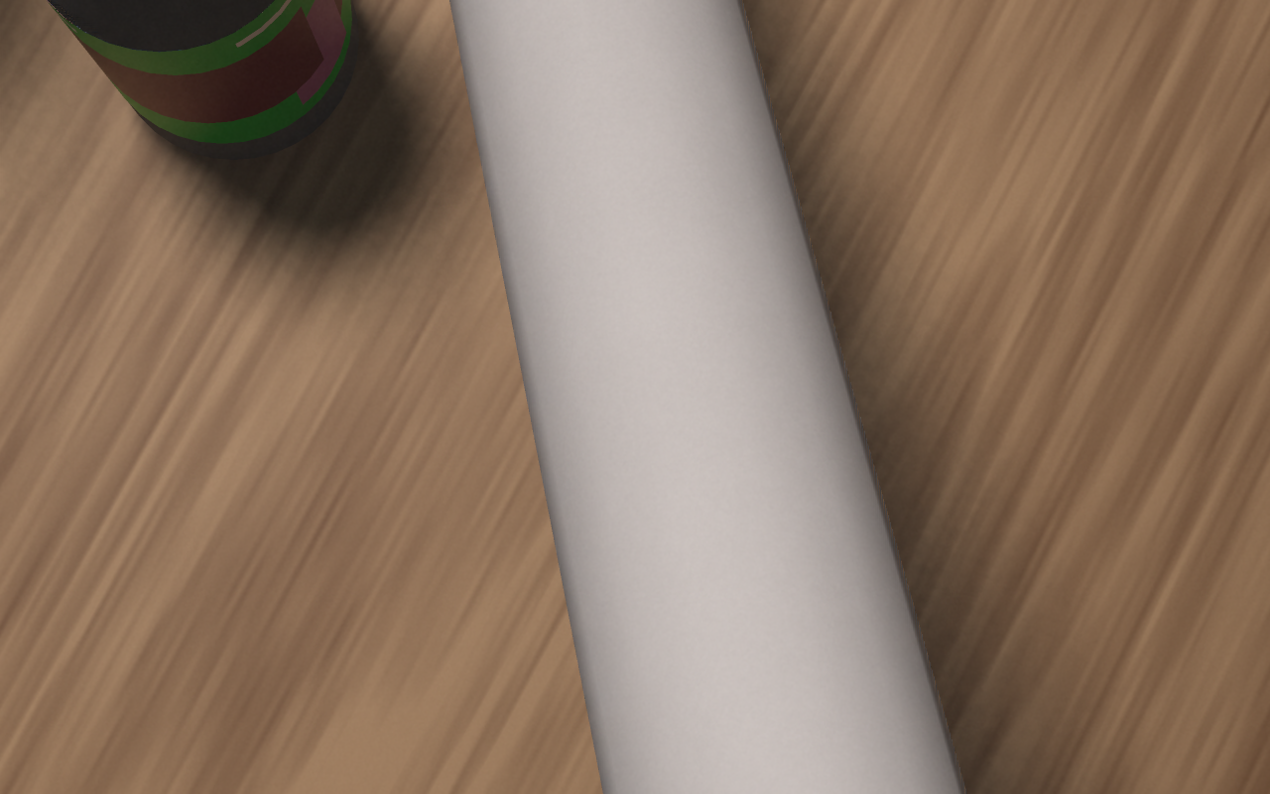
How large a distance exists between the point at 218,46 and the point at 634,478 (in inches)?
6.50

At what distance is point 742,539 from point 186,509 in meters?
0.233

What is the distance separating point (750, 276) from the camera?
0.301 meters

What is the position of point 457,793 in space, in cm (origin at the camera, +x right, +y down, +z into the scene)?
(-3.6, 8.1, 47.9)

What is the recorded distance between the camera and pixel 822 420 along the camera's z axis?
0.960 ft

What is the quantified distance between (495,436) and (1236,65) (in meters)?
0.176

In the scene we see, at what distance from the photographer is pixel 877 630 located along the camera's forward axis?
277 millimetres

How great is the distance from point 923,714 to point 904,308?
0.227m

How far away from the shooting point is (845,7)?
1.645 ft

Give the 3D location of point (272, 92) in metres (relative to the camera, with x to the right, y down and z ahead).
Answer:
(-0.070, -0.059, 0.456)

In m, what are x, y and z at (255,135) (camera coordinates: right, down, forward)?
(-0.077, -0.053, 0.478)

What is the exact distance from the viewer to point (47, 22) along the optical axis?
1.636 ft

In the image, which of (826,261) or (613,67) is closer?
(613,67)

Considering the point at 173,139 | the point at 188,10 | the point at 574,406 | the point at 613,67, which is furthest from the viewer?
the point at 173,139

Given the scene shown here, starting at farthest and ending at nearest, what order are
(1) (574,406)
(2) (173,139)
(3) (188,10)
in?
(2) (173,139) > (3) (188,10) > (1) (574,406)

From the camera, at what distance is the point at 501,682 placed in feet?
1.583

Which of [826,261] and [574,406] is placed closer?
[574,406]

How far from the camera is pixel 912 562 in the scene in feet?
1.597

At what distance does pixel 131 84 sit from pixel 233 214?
5.4 cm

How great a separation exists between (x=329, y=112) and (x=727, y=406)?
9.00 inches

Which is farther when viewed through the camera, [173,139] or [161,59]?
[173,139]

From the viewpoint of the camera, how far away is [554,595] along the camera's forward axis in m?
0.485

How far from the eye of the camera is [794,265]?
0.308 metres
